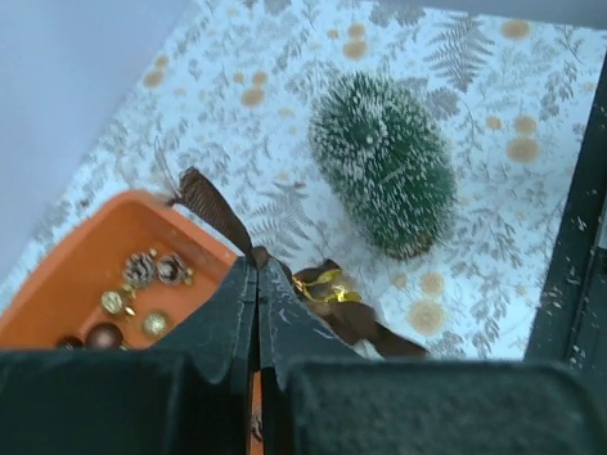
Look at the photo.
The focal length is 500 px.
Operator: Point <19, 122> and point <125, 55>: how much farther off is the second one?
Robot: The difference in camera distance, point <125, 55> minus point <19, 122>, is 14.7 centimetres.
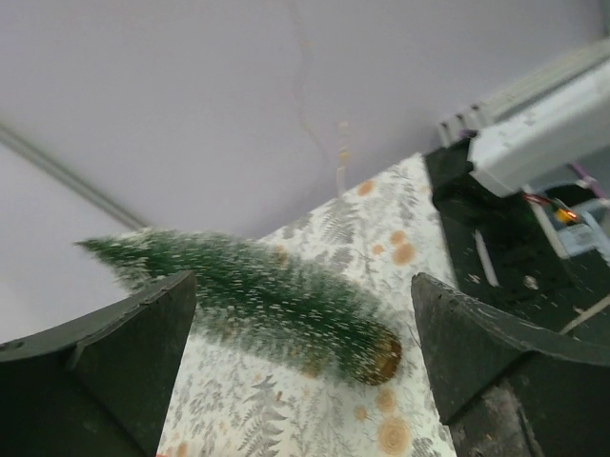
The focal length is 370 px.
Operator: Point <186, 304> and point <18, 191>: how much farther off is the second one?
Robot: The difference in camera distance, point <18, 191> minus point <186, 304>, is 63.9 centimetres.
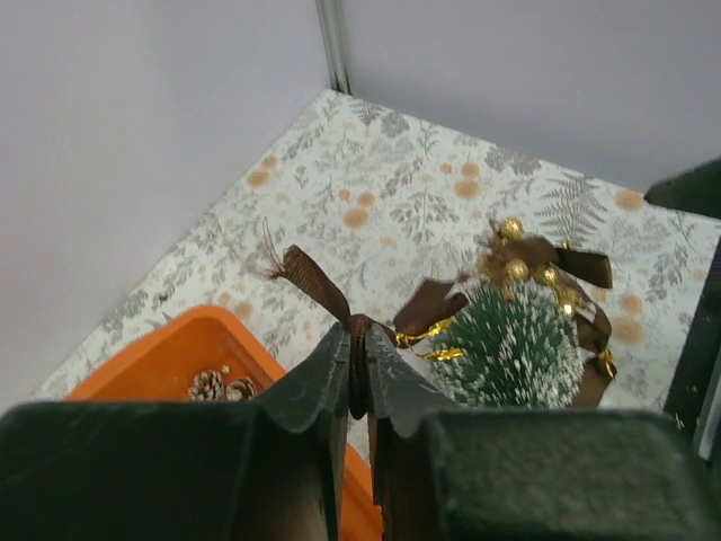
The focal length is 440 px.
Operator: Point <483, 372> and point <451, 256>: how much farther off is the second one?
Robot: The difference in camera distance, point <451, 256> minus point <483, 372>, is 40.1 centimetres.
